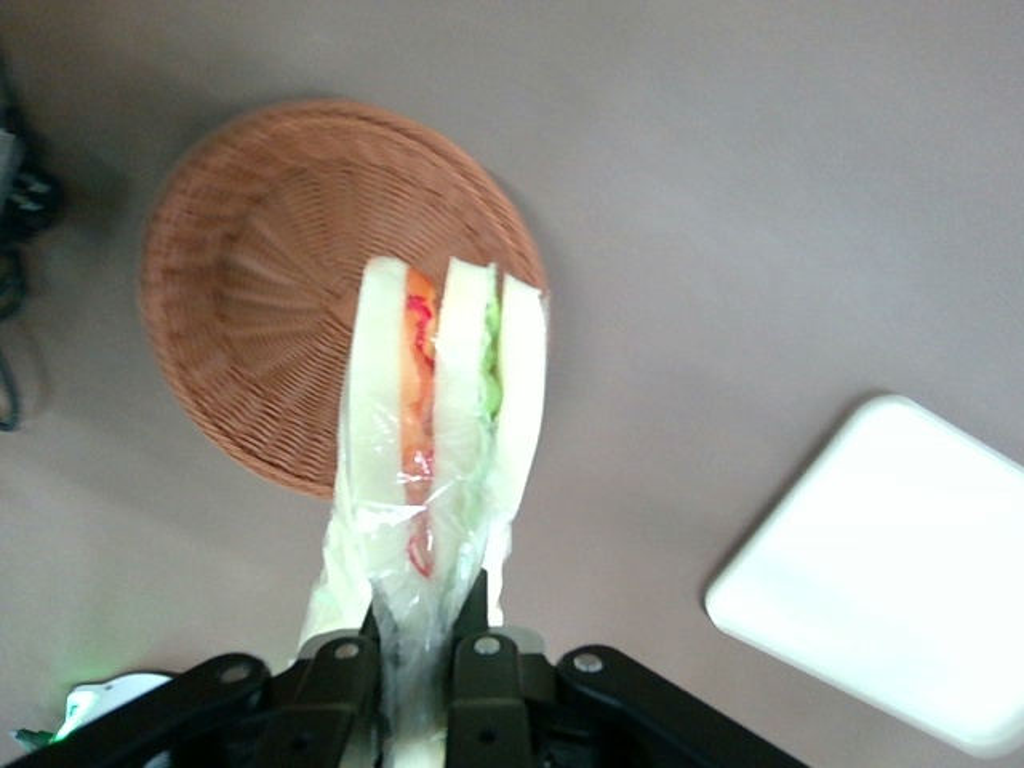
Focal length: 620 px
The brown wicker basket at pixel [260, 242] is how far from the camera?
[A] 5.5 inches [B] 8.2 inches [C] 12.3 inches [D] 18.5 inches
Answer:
[D] 18.5 inches
